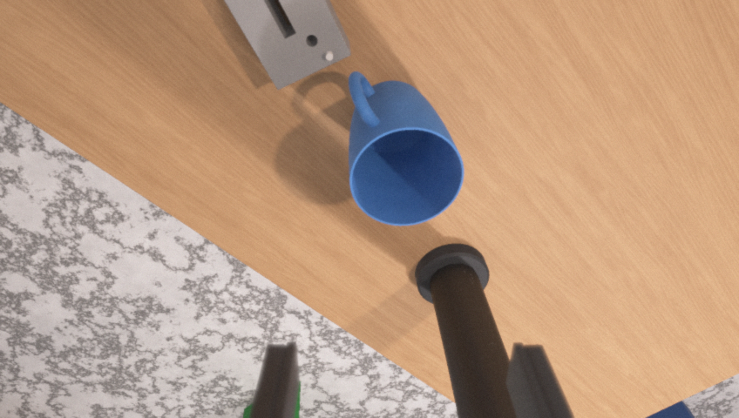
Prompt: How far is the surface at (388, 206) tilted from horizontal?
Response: 89°

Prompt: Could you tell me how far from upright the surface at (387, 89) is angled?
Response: 6°

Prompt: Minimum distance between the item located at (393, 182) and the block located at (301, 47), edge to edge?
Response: 13 mm

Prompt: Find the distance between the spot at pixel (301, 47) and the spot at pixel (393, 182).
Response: 148 mm

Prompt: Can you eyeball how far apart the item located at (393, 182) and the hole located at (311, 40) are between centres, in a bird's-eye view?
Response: 113 mm

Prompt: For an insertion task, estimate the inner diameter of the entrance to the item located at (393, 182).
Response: 88 mm

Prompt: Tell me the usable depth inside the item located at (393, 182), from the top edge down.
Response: 113 mm

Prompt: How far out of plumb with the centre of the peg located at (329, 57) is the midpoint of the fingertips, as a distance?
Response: 32 mm

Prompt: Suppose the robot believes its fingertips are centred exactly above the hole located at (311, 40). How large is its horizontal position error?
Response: 35 mm

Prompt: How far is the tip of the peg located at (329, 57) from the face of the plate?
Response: 6 mm

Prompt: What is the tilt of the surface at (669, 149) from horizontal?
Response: 0°

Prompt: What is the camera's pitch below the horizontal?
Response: 55°

